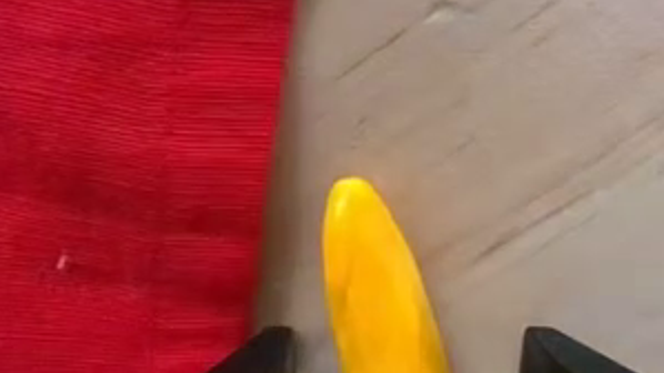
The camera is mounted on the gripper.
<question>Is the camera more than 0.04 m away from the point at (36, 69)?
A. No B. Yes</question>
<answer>B</answer>
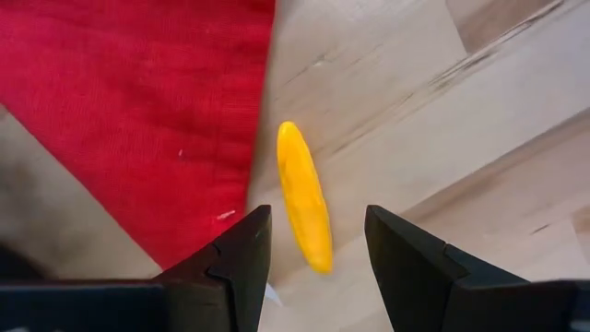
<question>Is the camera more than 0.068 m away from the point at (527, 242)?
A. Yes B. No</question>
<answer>A</answer>
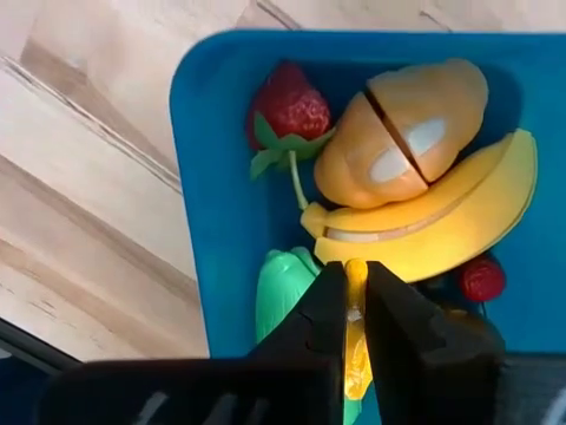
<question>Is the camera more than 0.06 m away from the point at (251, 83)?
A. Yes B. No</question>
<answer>A</answer>
